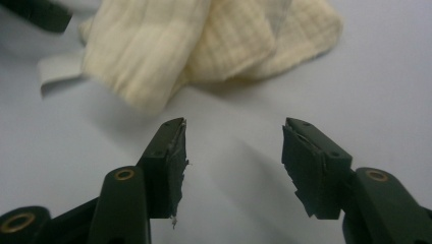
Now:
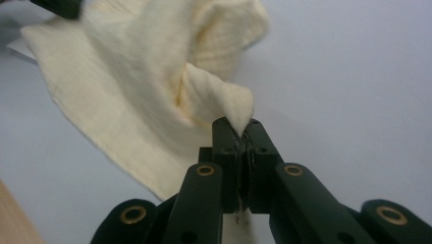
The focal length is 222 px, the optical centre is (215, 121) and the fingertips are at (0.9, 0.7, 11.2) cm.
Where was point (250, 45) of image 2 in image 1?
[317, 56]
